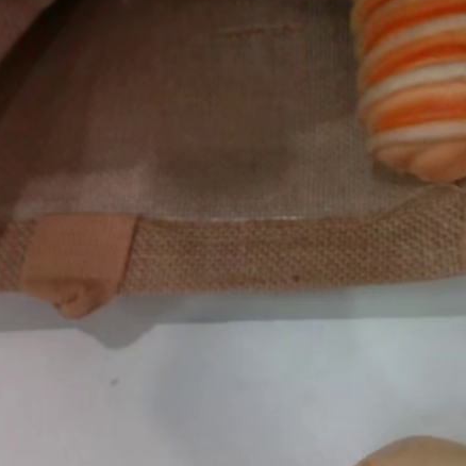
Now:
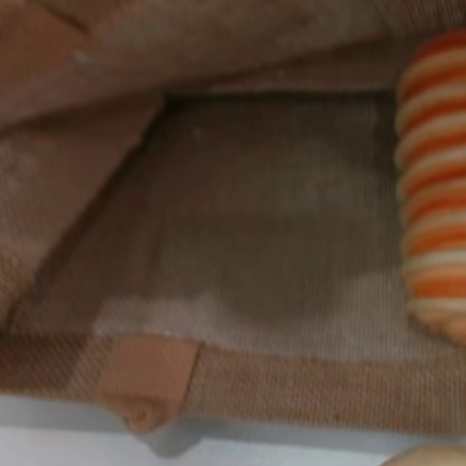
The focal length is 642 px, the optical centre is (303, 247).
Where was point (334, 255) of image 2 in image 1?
[285, 111]
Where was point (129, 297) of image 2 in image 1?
[54, 176]
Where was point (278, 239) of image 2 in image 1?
[221, 101]
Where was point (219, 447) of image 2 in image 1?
[172, 330]
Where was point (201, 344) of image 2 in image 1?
[139, 217]
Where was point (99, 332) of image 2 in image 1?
[21, 216]
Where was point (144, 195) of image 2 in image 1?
[66, 68]
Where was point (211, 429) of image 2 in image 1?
[161, 312]
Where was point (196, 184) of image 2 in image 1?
[124, 51]
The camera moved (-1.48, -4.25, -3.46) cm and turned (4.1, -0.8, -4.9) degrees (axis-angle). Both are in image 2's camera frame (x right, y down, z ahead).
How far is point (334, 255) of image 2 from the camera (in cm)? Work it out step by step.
Same point in image 1: (285, 111)
Lens distortion: small
Without the rotation = (285, 111) rotated by (-4.1, 0.8, 4.9) degrees = (304, 158)
Parallax in y = 158 - 255 = -97 px
Pixels from centre = 158 - 247 = -89 px
Depth = (focal length × move down - pixels from centre × move ahead) / parallax = (642 × (-4.25) - (-89) × (-3.46)) / (-97) = (-2728.5 - 307.94) / (-97) = -3036.44 / (-97) = 31.3 cm
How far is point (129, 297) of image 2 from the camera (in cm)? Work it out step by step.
Same point in image 1: (54, 176)
Lens distortion: small
Without the rotation = (54, 176) rotated by (-4.1, 0.8, 4.9) degrees = (71, 202)
Parallax in y = 202 - 297 = -95 px
Pixels from centre = 202 - 247 = -45 px
Depth = (focal length × move down - pixels from centre × move ahead) / parallax = (642 × (-4.25) - (-45) × (-3.46)) / (-95) = (-2728.5 - 155.7) / (-95) = -2884.2 / (-95) = 30.4 cm
